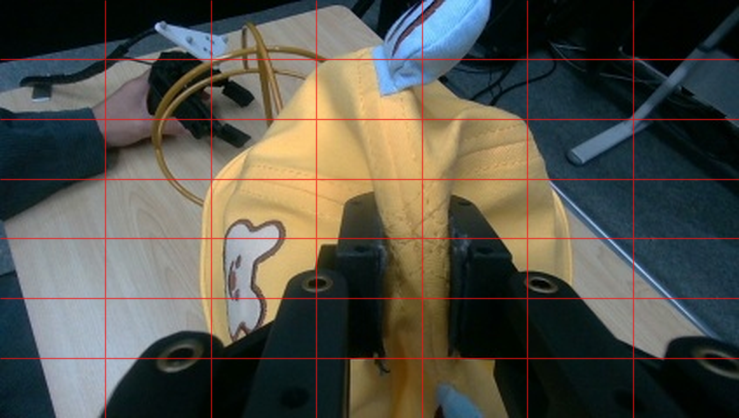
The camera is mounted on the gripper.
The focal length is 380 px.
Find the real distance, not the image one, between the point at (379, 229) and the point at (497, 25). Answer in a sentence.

A straight line from the point at (379, 229) to the point at (497, 25) would be 1.628 metres long.

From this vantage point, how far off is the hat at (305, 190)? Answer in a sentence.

In camera coordinates, the hat at (305, 190) has a depth of 0.123 metres.

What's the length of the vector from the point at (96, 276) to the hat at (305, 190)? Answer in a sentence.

The point at (96, 276) and the hat at (305, 190) sit about 0.392 metres from each other.

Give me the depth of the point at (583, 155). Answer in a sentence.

The distance between the lens and the point at (583, 155) is 1.419 metres.

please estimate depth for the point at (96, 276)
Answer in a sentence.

The z-distance from the camera to the point at (96, 276) is 0.399 metres.

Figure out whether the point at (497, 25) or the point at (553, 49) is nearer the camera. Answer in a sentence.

Of the point at (497, 25) and the point at (553, 49), the one nearer the lens is the point at (497, 25).

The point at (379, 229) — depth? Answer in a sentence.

In camera coordinates, the point at (379, 229) has a depth of 0.089 metres.

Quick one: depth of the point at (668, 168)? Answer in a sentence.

The image puts the point at (668, 168) at a depth of 1.490 metres.

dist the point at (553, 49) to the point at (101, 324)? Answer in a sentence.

Going straight from the point at (553, 49) to the point at (101, 324) covers 2.083 metres.

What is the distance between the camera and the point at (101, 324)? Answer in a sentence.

From the viewpoint of this photo, the point at (101, 324) is 0.375 metres away.

